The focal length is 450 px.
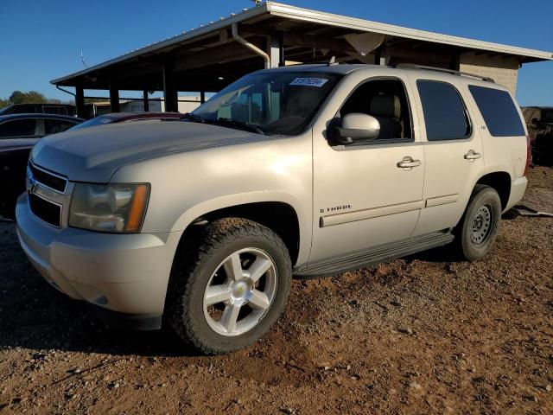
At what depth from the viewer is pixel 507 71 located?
15133mm

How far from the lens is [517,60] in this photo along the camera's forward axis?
1511 centimetres

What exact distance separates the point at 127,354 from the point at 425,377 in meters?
1.87

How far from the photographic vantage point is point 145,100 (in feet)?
75.0

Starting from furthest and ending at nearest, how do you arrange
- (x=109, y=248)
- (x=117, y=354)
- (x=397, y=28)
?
1. (x=397, y=28)
2. (x=117, y=354)
3. (x=109, y=248)

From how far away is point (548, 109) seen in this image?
18141mm

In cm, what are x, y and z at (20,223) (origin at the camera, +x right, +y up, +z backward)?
(-171, -11, -301)

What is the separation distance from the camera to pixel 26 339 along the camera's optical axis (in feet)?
9.92

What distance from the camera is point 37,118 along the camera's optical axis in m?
7.34

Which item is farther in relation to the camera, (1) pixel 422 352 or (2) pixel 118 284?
(1) pixel 422 352

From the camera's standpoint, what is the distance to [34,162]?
3.11 metres

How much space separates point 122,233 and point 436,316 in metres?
2.52

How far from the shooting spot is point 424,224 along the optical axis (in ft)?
13.3

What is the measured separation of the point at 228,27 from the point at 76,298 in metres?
7.91

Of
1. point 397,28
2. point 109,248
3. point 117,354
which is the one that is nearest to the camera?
point 109,248

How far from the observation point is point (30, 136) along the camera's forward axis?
23.5 ft

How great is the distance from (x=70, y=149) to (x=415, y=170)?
2619 millimetres

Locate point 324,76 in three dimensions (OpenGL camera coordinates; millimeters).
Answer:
(384, 1047, -3604)

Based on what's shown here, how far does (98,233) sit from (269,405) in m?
1.32

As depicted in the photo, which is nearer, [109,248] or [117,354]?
[109,248]

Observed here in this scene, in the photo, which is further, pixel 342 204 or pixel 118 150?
pixel 342 204

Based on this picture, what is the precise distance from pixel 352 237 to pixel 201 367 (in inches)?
57.7

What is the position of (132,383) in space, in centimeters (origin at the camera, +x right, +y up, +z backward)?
(-83, -101, -259)
